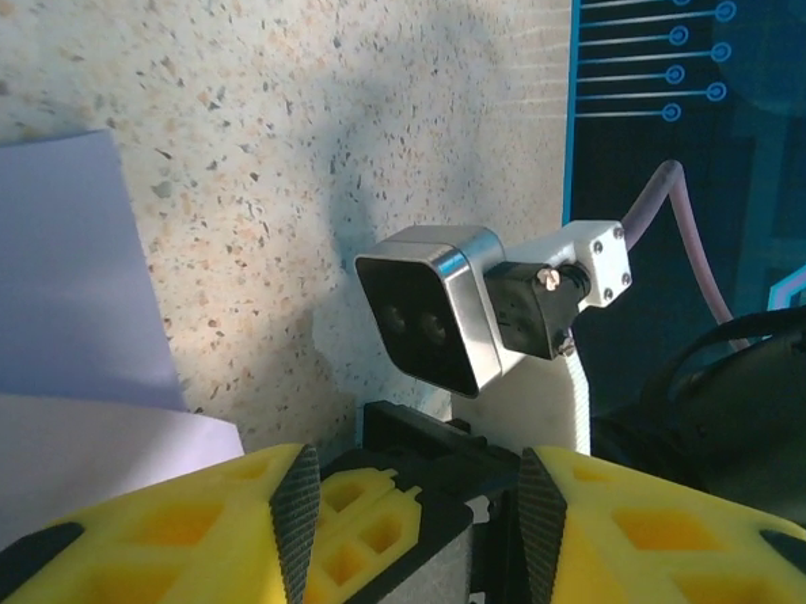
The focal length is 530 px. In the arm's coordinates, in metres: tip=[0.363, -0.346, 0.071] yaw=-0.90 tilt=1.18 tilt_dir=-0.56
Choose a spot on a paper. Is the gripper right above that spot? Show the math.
Paper: at (60, 292)
Going straight down, the gripper lands at: (178, 414)
Gap right in the picture ≈ -0.023 m
Gap up in the picture ≈ 0.031 m
Picture right, in the arm's axes = (cos(yaw), sin(yaw)) = (cos(-0.90), sin(-0.90)) = (0.622, -0.783)
Picture up, in the arm's axes = (-sin(yaw), cos(yaw)) = (0.783, 0.622)
Move = gap right × picture right + gap up × picture up = -0.023 × (0.622, -0.783) + 0.031 × (0.783, 0.622) = (0.010, 0.037) m
Goal = tip + move = (0.363, -0.346) + (0.010, 0.037) = (0.373, -0.309) m
Length of the move = √(0.010² + 0.037²) = 0.038 m
Lined up (within 0.02 m)? 0.038 ≥ 0.02, so no
